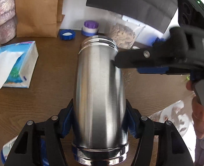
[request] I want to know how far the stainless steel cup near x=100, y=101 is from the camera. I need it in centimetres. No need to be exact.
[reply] approx. 8 cm
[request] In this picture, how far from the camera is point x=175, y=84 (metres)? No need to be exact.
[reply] approx. 0.30 m
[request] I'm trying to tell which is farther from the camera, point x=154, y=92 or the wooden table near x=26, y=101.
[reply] point x=154, y=92
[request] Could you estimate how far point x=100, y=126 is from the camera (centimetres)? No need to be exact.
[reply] approx. 7 cm
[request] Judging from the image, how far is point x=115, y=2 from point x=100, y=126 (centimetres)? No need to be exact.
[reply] approx. 24 cm
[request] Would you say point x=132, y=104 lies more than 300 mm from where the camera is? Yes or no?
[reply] no
